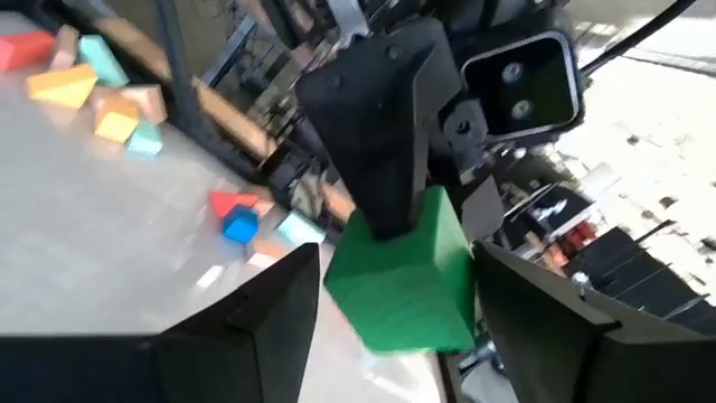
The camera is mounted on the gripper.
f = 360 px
Which way does the blue block @ column 242, row 218 have to go in the picture to reach the teal block @ column 95, row 54? Up or down?

up

Determine whether the blue block @ column 242, row 218 is down or up from the red block @ column 26, row 49 in the image.

down

Looking at the gripper camera image, is the blue block @ column 242, row 218 wider than 0.89 in? Answer yes or no.

Yes.

Which way across the photo must the blue block @ column 242, row 218 be dragged so that it reaches the red block @ column 26, row 49? Answer right or left.

left

If the teal block @ column 95, row 54 stays put, which way does the blue block @ column 242, row 218 go to reach it, right or left?

left

